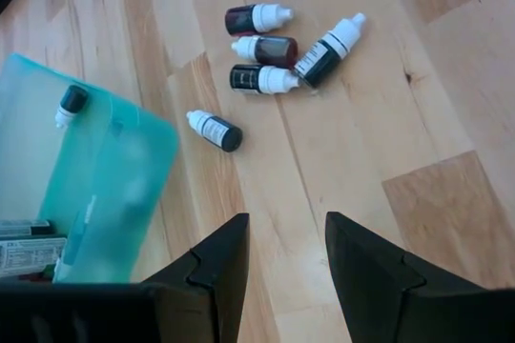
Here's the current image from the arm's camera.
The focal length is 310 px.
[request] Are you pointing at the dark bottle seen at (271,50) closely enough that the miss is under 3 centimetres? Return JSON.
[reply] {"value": false}
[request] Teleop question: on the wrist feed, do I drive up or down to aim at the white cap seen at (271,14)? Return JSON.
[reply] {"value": "up"}
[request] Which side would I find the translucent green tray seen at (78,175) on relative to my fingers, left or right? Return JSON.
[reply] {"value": "left"}
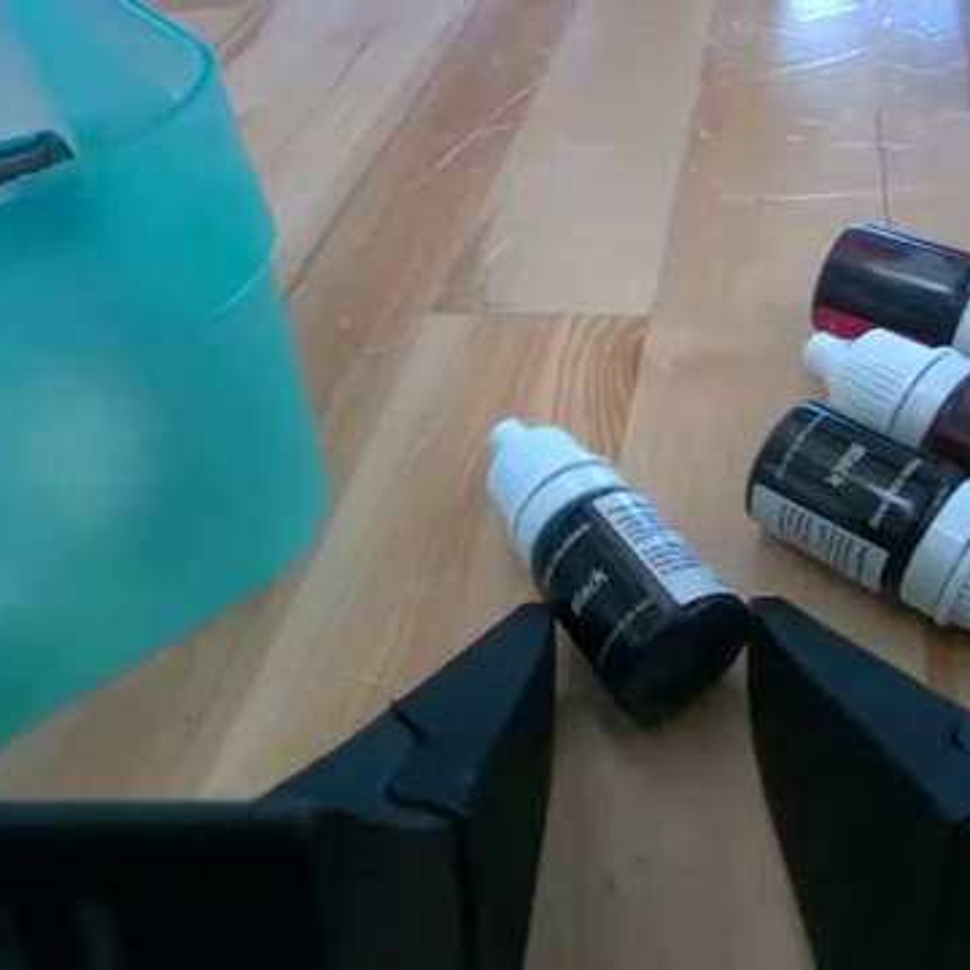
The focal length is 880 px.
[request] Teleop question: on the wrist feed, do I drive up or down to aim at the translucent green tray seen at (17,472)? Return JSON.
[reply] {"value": "up"}
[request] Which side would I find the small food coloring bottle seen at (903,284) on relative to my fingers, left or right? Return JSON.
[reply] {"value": "right"}
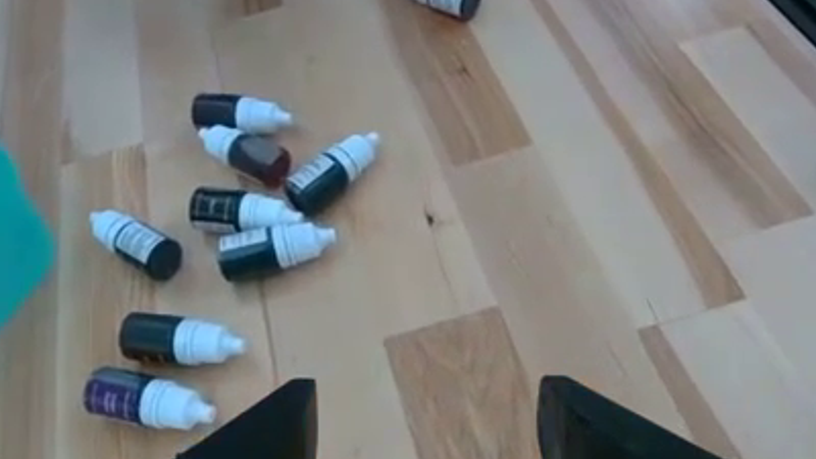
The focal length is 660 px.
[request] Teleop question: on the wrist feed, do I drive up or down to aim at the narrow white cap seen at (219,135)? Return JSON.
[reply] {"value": "up"}
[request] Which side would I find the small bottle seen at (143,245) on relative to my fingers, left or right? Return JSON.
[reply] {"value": "left"}
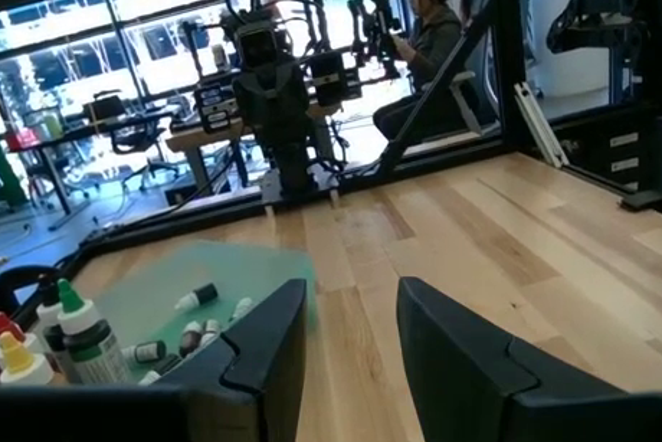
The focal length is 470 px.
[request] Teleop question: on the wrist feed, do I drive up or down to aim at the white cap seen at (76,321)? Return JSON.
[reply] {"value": "down"}
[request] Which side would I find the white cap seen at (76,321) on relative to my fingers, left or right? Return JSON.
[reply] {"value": "left"}
